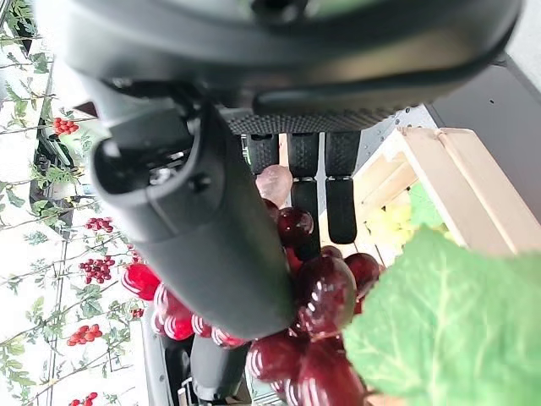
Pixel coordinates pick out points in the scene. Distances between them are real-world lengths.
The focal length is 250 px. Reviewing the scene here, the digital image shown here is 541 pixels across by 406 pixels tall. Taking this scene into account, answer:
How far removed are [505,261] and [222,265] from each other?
9.4cm

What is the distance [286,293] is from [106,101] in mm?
73

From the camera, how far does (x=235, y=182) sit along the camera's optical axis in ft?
0.186

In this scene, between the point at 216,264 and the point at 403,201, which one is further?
the point at 403,201

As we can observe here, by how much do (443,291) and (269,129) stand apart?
77 mm

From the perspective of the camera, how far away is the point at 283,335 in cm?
10.4

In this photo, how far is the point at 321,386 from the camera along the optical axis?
0.306 ft

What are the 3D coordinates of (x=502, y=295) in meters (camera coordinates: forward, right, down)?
(0.078, 0.072, 0.026)

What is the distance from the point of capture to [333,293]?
92 mm

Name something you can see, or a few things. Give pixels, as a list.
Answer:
- grapes (321, 296)

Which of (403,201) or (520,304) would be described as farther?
(403,201)

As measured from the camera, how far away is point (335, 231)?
0.156 m

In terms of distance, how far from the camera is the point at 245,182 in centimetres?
6.2

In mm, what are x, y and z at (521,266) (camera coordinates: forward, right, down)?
(83, 84, 18)

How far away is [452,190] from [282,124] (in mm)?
289

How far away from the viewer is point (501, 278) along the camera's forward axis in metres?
0.081

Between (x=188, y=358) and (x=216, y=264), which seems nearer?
(x=216, y=264)

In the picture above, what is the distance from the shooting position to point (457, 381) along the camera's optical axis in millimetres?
75
